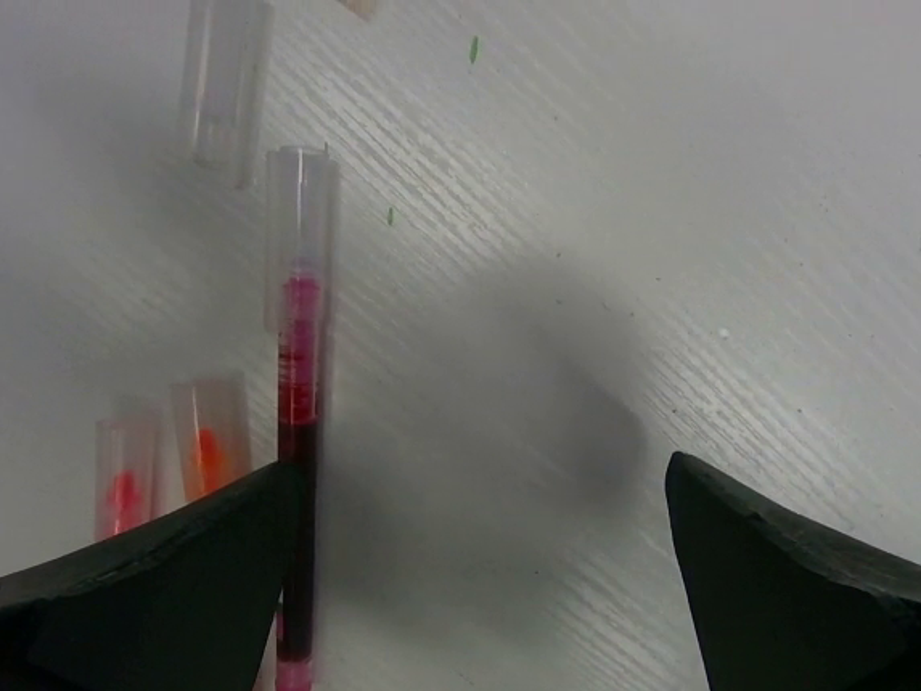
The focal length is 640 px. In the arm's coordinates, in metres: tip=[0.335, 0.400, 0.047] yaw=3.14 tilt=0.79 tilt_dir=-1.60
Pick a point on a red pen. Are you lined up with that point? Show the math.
Red pen: at (298, 378)
Spot straight below the gripper: (482, 462)
Gap right in the image ≈ -0.044 m
Gap up in the image ≈ 0.022 m
Image right, in the arm's axes = (cos(yaw), sin(yaw)) = (cos(3.14), sin(3.14)) = (-1.000, 0.002)
Image up, in the arm's axes = (-sin(yaw), cos(yaw)) = (-0.002, -1.000)
Move = gap right × image right + gap up × image up = -0.044 × (-1.000, 0.002) + 0.022 × (-0.002, -1.000) = (0.044, -0.022) m
Target = tip + move = (0.335, 0.400) + (0.044, -0.022) = (0.379, 0.378) m
Distance to move = √(0.044² + (-0.022)²) = 0.049 m
Lined up (within 0.02 m)? 0.049 ≥ 0.02, so no
